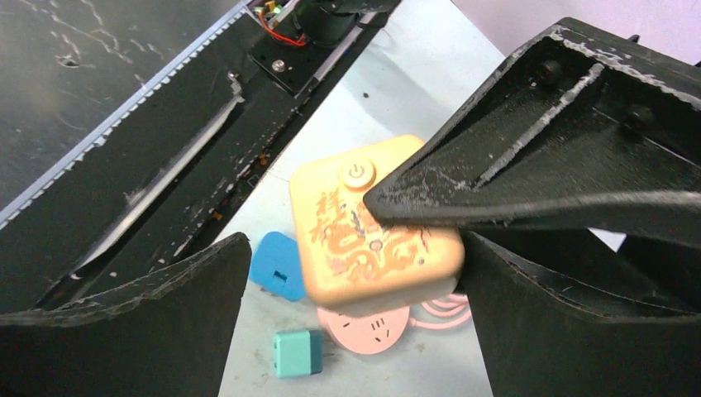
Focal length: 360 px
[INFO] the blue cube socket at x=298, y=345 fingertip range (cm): 24
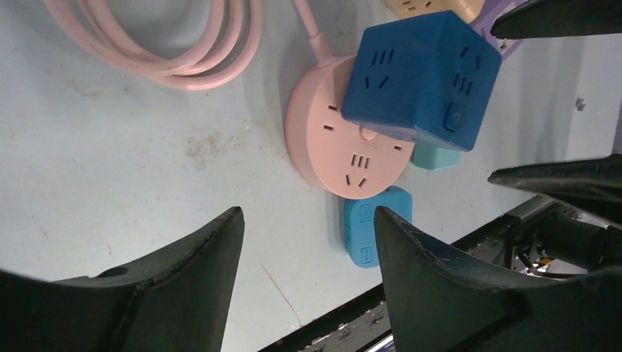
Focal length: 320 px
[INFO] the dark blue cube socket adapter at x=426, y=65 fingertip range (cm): 9
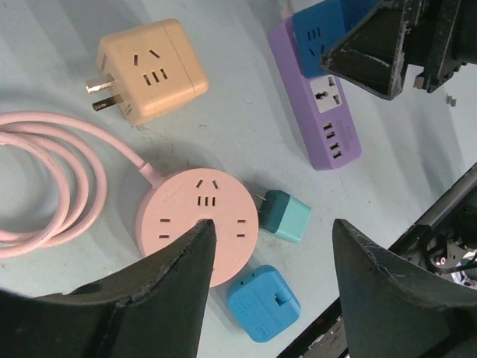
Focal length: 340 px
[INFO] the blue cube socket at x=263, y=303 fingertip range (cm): 19
